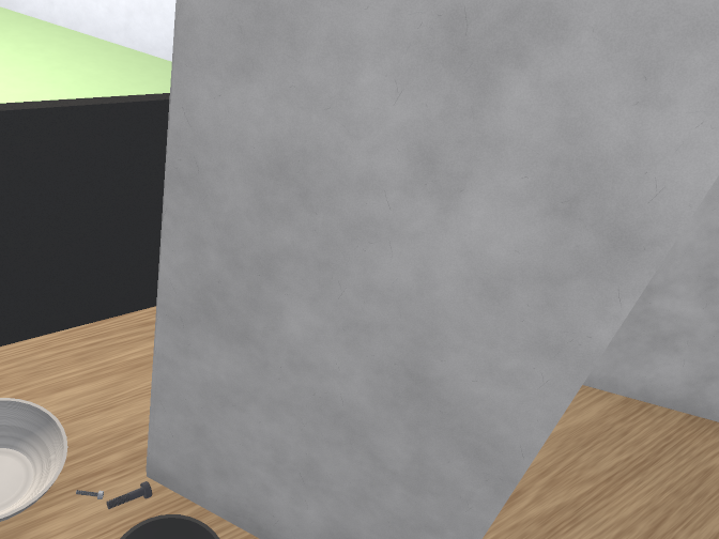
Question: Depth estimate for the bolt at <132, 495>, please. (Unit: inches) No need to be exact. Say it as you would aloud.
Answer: twenty-three inches

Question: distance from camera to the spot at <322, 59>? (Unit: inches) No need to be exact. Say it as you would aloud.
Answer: thirteen inches

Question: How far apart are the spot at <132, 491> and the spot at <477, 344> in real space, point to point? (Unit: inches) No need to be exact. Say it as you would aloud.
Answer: fifteen inches

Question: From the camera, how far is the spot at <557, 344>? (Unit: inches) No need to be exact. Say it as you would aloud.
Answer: fifteen inches

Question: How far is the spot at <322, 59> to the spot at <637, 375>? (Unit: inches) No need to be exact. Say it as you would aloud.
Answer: twenty-seven inches

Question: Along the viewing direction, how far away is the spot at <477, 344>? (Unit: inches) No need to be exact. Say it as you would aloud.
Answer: sixteen inches

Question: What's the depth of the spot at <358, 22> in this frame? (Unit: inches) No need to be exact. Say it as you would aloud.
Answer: thirteen inches

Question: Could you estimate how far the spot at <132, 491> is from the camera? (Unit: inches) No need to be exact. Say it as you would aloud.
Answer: twenty-three inches

